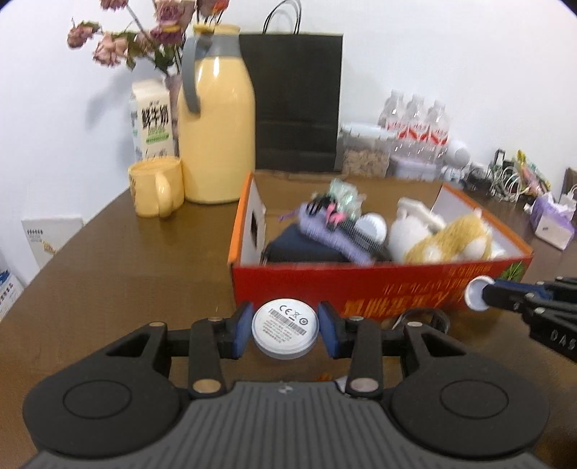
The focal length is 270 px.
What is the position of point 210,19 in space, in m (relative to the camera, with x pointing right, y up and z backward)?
(-0.146, 0.425, -0.369)

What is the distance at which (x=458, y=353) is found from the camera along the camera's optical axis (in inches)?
2.76

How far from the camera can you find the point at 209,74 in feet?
1.147

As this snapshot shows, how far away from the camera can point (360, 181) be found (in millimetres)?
391

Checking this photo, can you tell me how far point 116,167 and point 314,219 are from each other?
2.241 ft

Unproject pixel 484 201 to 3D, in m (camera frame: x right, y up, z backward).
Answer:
(0.525, 0.107, -0.568)

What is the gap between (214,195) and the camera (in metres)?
0.442

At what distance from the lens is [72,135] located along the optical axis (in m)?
0.593

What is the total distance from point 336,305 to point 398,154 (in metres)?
0.532

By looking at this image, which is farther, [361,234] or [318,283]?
[361,234]

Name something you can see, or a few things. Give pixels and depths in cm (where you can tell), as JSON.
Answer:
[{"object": "red cardboard box", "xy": [361, 285], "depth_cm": 19.9}, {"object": "coiled black cable", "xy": [426, 319]}, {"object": "black paper bag", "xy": [296, 101], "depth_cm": 49.8}, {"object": "purple cloth", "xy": [325, 235], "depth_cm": 23.6}, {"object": "tall yellow thermos jug", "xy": [215, 123], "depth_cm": 38.5}, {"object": "plush toy", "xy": [451, 242], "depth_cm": 22.0}]

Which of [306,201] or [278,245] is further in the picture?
[306,201]

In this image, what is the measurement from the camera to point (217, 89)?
0.361 m

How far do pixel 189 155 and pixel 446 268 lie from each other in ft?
1.325

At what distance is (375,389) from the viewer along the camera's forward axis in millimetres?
58

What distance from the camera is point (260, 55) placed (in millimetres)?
452

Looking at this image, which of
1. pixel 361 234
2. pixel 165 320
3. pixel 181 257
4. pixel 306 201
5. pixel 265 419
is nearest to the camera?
pixel 265 419

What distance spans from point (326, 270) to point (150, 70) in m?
0.691
